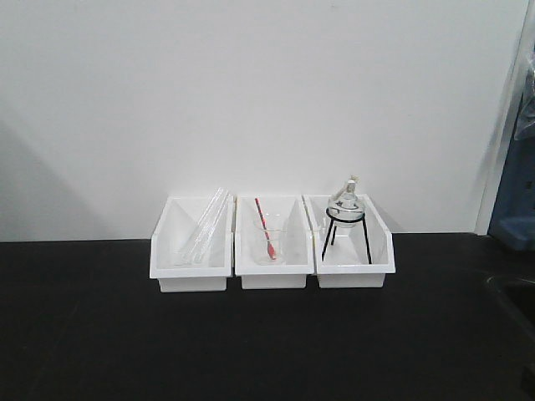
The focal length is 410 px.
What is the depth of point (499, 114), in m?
0.923
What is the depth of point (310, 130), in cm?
92.1
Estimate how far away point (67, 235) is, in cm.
101.1
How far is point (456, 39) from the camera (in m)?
0.860
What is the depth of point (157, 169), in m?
0.943
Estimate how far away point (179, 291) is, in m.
0.820
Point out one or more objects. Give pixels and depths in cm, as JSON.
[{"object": "clear glass tubes", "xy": [206, 226], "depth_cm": 97.2}]
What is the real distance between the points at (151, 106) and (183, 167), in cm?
15.0
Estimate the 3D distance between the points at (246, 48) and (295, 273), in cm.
47.0
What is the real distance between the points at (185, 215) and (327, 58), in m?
0.479
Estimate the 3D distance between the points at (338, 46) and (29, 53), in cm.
62.9
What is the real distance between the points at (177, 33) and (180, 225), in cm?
42.8
